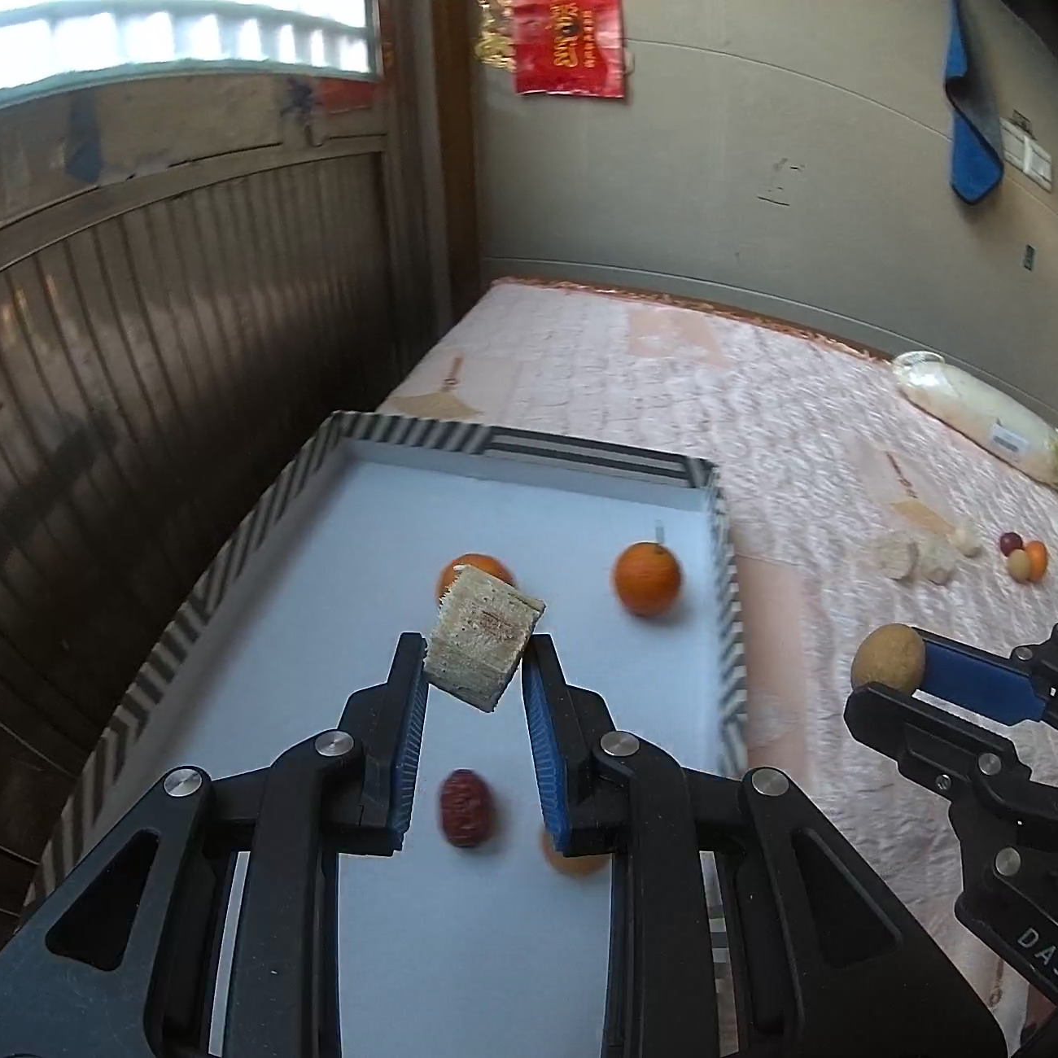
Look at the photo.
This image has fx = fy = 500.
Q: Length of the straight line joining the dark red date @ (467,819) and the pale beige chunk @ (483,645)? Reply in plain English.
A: The real-world distance between the dark red date @ (467,819) and the pale beige chunk @ (483,645) is approximately 8.3 cm.
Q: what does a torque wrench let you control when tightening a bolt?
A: how much torque is applied
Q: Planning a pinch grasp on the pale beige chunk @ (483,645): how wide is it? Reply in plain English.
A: The pale beige chunk @ (483,645) has a width of 2.0 cm.
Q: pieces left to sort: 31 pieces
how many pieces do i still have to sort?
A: you still have 31 pieces left to sort.
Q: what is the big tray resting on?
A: a pale pink quilted bedspread
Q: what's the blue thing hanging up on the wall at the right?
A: it looks like a blue cloth or towel.
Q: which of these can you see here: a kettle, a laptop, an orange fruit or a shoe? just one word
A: orange
